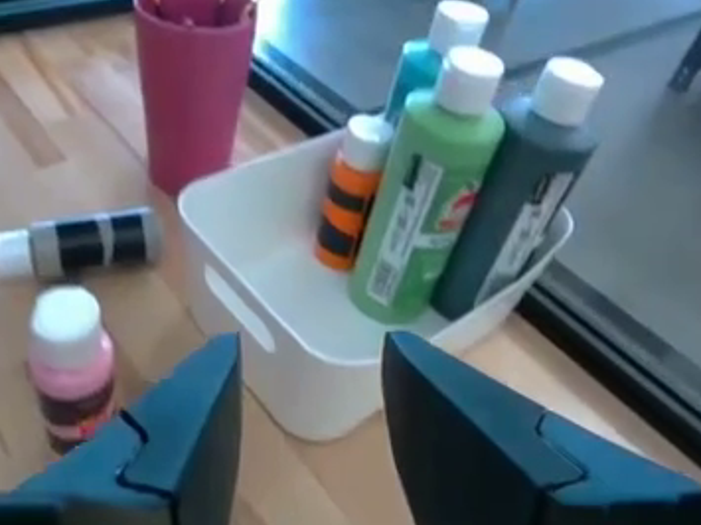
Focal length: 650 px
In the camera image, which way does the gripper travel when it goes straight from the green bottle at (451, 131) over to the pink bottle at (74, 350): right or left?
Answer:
left
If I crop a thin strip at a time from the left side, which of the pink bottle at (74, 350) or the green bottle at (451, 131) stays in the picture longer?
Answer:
the green bottle
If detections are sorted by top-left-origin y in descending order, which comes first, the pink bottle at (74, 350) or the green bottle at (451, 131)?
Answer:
the pink bottle
